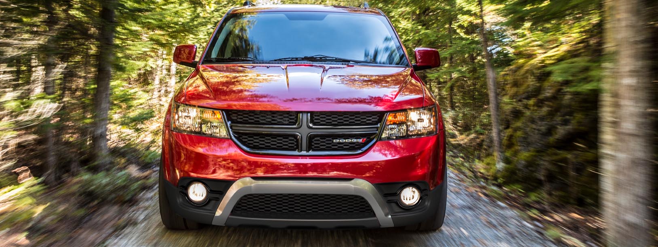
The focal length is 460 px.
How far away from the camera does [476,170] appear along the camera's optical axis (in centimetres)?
689

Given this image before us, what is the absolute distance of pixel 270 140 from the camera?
2.78 meters

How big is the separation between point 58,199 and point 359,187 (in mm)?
2602

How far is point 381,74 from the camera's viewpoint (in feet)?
11.0

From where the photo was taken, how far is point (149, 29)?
208 inches

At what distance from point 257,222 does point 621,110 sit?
236cm

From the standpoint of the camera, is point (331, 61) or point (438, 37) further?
point (438, 37)

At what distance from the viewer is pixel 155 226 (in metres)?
3.44

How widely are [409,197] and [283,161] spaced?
2.69ft

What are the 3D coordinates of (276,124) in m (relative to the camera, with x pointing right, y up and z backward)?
(-0.32, 0.00, -2.77)

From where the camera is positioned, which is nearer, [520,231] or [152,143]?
[520,231]

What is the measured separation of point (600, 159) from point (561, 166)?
1565 millimetres

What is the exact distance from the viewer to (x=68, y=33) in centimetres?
401

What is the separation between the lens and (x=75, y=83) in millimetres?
4463

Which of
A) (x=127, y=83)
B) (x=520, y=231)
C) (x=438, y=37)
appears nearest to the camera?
(x=520, y=231)

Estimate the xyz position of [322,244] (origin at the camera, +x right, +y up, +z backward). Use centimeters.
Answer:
(-5, -84, -319)

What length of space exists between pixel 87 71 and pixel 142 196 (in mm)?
1474

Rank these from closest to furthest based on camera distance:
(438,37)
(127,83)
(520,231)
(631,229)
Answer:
1. (631,229)
2. (520,231)
3. (127,83)
4. (438,37)

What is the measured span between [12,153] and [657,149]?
5.45 m

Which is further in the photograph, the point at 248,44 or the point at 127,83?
the point at 127,83

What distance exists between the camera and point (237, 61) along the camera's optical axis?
145 inches

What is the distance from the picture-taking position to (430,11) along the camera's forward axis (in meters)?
8.03

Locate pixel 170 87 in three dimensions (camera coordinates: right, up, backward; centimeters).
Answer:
(-337, 75, -960)
